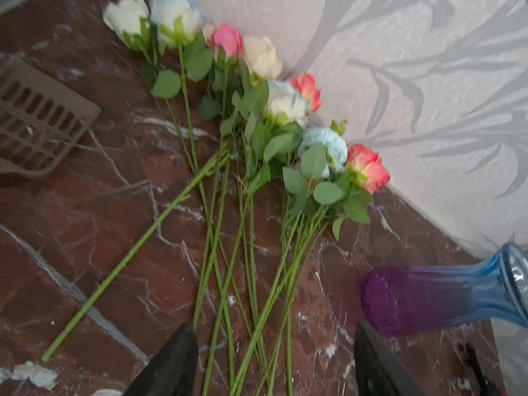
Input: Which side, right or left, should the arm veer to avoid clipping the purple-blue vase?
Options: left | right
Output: left
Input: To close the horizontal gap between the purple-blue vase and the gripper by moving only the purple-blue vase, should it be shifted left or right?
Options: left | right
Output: left
